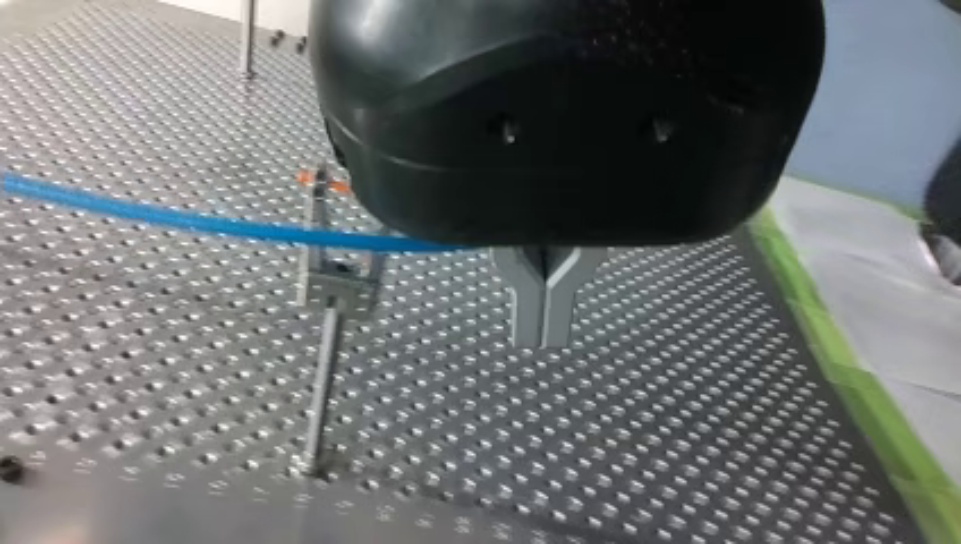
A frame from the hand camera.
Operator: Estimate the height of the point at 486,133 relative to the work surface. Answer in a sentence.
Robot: It's 10.4 in up.
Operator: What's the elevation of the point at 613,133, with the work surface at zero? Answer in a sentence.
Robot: Its height is 10.5 in.
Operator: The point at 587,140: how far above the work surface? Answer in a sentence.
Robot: It's 10.4 in up.
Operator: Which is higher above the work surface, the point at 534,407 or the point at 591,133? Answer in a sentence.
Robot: The point at 591,133 is higher.
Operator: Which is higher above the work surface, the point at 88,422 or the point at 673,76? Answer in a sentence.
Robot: It's the point at 673,76.
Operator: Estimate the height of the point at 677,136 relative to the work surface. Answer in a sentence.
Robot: Its height is 10.5 in.
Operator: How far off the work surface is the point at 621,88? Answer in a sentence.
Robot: Its height is 10.7 in.
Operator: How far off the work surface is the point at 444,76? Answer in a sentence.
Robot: It's 10.6 in up.
